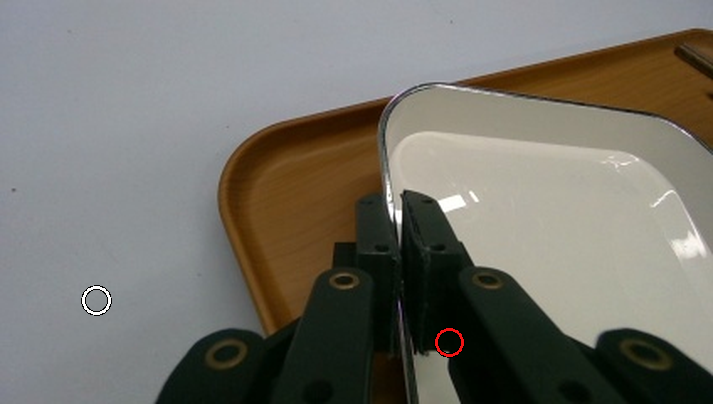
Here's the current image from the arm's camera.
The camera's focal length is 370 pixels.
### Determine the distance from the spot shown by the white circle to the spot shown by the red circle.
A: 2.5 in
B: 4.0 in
B

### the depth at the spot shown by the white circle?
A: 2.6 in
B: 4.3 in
B

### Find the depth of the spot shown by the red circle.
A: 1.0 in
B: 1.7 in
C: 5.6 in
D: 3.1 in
D

